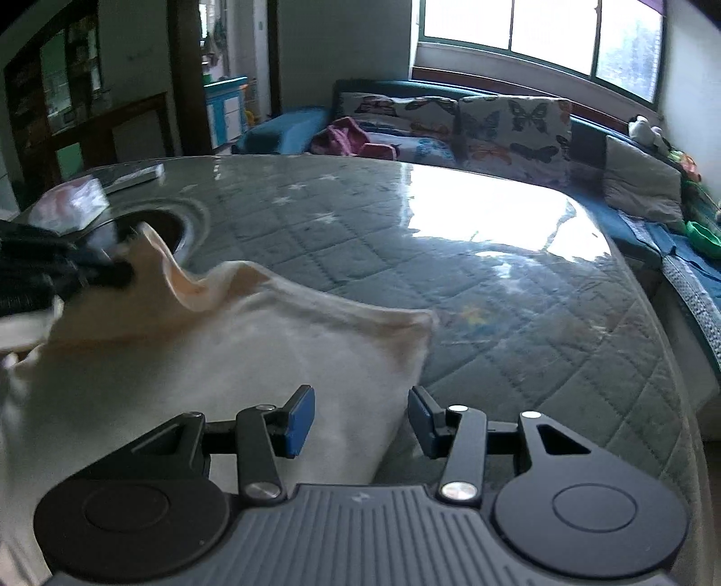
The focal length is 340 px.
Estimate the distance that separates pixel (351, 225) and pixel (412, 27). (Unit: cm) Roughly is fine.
around 178 cm

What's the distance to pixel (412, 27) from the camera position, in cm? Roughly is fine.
around 132 cm

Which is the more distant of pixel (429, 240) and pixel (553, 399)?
pixel (429, 240)

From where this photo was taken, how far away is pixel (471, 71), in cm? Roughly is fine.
around 182 cm

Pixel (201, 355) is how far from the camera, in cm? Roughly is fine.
around 20 cm

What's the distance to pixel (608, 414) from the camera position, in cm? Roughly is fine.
around 17 cm

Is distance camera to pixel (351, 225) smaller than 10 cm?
no

